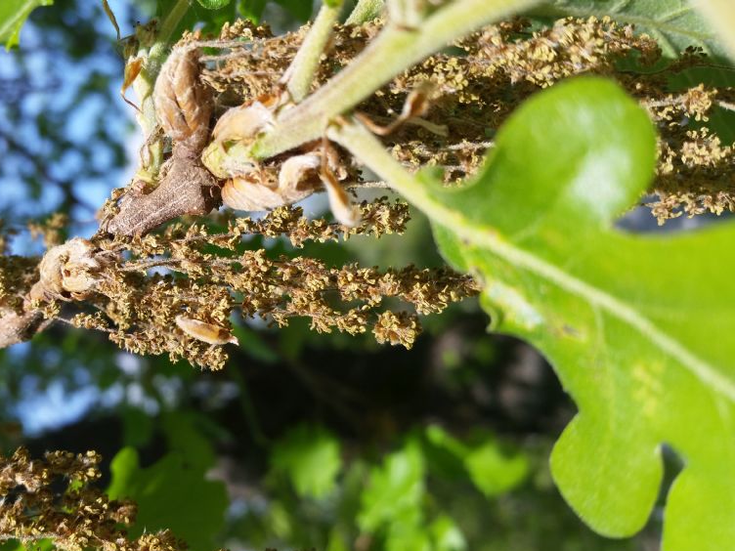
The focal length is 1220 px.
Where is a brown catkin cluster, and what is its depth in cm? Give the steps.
Location: (249, 283)
Edge pixels: (66, 292), (469, 277)
Size in the image = sqrt((469 - 66)**2 + (292 - 277)**2) = 403 px
Actual size ~ 5.0 cm
Depth = focal length * actual size / size in the image = 1220 * 5.0 / 403 = 15.1 cm
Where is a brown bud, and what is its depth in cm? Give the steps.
Location: (184, 101)
Edge pixels: (178, 47), (190, 155)
Size in the image = sqrt((190 - 178)**2 + (155 - 47)**2) = 109 px
Actual size ~ 1.3 cm
Depth = focal length * actual size / size in the image = 1220 * 1.3 / 109 = 14.6 cm
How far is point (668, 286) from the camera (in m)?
0.120
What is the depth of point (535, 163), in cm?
12.5
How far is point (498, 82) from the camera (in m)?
0.149
